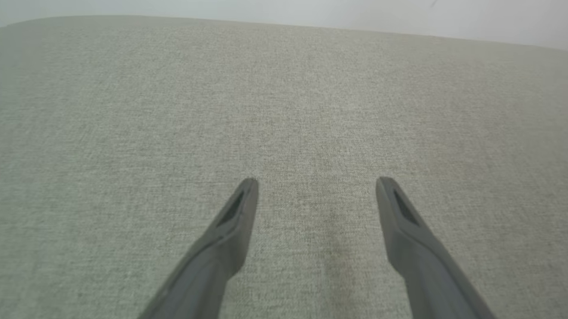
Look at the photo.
Input: What is the depth value of point column 174, row 29?
(A) 0.308 m (B) 0.651 m
Output: (A)
Input: Which has the larger distance to the camera, point column 390, row 36 or point column 87, row 172?
(A) point column 390, row 36 (B) point column 87, row 172
Output: (A)
Input: Check whether the distance from the camera to point column 296, row 230 exceeds 0.07 m.
(A) Yes (B) No
Output: (A)
Input: how far away is point column 296, row 230 from point column 8, row 258
(A) 0.069 m (B) 0.135 m
Output: (B)
Input: Give me the range from the camera to point column 8, row 258.
(A) 0.137 m (B) 0.236 m
Output: (A)
Input: Find the depth of point column 122, row 183.
(A) 0.075 m (B) 0.358 m (C) 0.164 m (D) 0.035 m
Output: (C)
Input: From point column 174, row 29, how far is point column 122, row 183?
(A) 0.204 m (B) 0.432 m (C) 0.097 m (D) 0.046 m
Output: (A)
Input: Distance of point column 87, row 172 relative to point column 279, row 52?
(A) 0.314 m (B) 0.183 m
Output: (B)
